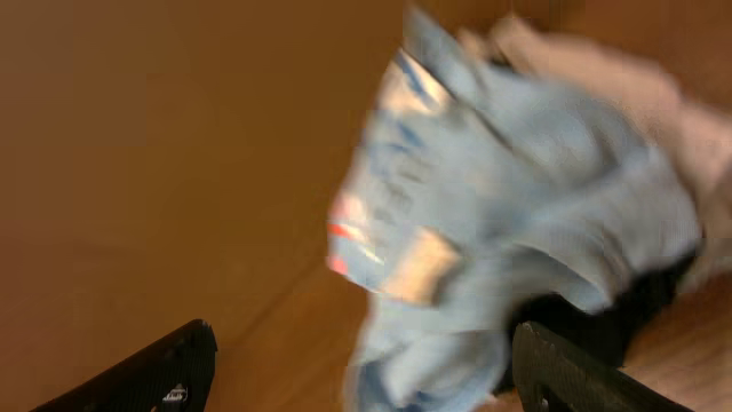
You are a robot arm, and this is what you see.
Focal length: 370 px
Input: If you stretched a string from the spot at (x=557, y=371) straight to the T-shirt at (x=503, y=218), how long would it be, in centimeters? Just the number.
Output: 12.0
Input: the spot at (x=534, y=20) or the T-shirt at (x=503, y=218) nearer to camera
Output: T-shirt at (x=503, y=218)
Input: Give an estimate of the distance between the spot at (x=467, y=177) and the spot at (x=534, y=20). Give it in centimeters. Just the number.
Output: 29.9
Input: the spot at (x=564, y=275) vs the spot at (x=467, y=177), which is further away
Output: spot at (x=467, y=177)
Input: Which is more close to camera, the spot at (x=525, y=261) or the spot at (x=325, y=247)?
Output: spot at (x=525, y=261)
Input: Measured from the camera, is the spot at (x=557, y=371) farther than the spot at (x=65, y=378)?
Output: no
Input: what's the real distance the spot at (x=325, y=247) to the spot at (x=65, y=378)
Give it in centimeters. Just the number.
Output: 45.7
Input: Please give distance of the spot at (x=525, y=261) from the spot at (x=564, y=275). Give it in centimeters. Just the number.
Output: 1.8
